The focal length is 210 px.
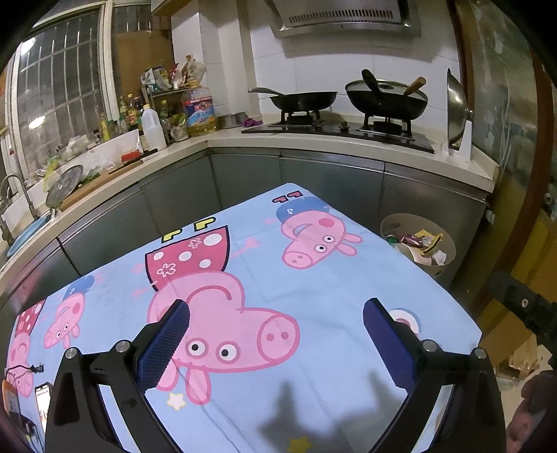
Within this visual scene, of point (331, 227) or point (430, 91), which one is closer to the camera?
point (331, 227)

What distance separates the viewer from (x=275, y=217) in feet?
1.592

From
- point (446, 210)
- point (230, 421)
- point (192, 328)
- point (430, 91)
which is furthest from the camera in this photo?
point (430, 91)

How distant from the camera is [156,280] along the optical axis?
0.364 m

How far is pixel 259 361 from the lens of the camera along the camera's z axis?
0.245 metres

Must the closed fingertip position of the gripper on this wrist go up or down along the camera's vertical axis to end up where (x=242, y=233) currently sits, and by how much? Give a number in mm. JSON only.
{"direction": "up", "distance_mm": 47}

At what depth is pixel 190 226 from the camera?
19.61 inches

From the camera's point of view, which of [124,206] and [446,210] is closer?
[446,210]

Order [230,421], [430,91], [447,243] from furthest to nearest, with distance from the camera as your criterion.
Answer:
[430,91], [447,243], [230,421]

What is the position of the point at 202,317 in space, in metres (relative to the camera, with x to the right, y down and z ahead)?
(-0.112, 0.119, 0.299)

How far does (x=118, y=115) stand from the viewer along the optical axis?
2.827ft

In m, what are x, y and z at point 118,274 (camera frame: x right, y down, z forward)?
(-0.355, 0.079, 0.383)

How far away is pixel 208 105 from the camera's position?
0.949 metres

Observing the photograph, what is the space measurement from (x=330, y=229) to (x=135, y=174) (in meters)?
0.695

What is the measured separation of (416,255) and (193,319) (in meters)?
0.462

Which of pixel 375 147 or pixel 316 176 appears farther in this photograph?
pixel 316 176

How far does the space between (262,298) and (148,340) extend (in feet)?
0.847

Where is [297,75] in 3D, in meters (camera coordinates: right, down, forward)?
(0.124, -0.931, 0.941)

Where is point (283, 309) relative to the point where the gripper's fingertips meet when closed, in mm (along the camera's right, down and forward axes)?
(13, 68, 173)

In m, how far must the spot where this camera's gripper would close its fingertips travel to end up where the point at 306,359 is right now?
0.168

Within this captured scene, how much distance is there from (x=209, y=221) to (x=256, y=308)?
279 mm

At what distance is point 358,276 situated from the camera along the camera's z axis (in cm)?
33.6

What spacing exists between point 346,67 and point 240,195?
879mm

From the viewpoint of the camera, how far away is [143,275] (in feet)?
1.231

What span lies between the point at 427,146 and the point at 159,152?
43.06 inches

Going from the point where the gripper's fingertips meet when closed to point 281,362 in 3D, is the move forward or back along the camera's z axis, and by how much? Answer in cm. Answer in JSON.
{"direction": "forward", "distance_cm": 11.2}

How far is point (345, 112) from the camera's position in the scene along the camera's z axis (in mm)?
951
